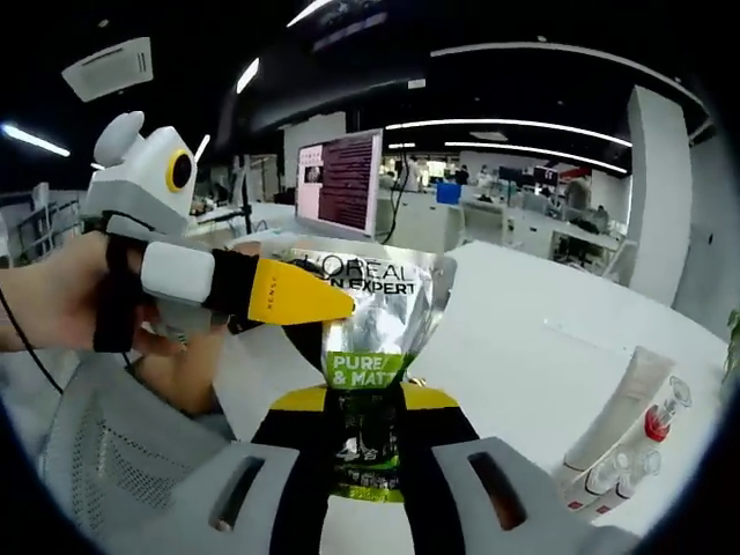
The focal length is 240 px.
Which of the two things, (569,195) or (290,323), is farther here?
(569,195)

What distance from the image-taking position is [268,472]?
0.047 metres

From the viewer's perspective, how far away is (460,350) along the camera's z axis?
398 millimetres

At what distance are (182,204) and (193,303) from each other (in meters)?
0.090

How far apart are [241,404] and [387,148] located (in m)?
5.951

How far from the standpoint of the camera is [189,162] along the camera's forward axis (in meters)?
0.115

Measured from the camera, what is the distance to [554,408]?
0.798ft

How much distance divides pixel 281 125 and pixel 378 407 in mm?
691

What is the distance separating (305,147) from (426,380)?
66.2 centimetres

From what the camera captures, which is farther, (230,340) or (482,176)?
(482,176)

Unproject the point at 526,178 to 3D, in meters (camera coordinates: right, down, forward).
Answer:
(3.598, -2.235, 4.281)

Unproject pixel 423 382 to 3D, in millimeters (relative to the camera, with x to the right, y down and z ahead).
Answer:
(86, 154, 334)

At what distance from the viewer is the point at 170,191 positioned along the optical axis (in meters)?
0.107

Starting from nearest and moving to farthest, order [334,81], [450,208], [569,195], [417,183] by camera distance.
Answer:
[334,81]
[450,208]
[569,195]
[417,183]

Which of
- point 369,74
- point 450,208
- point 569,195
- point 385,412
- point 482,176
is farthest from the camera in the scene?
point 482,176

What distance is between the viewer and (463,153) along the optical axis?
5169 millimetres

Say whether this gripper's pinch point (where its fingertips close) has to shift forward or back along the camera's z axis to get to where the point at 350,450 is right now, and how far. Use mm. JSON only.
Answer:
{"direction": "back", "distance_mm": 42}

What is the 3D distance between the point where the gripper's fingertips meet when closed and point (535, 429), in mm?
279

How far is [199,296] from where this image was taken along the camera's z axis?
0.269ft

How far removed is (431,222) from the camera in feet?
8.571

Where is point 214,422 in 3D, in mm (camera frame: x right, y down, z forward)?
(-208, 199, 247)

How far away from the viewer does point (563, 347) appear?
1.192 feet

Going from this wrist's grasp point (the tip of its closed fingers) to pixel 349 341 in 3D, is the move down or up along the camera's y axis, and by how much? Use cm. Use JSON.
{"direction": "up", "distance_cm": 2.9}

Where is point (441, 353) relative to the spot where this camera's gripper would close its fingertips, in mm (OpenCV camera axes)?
(119, 74, 269)

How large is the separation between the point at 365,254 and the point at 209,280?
7.0 cm

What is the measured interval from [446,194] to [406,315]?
9.528 ft
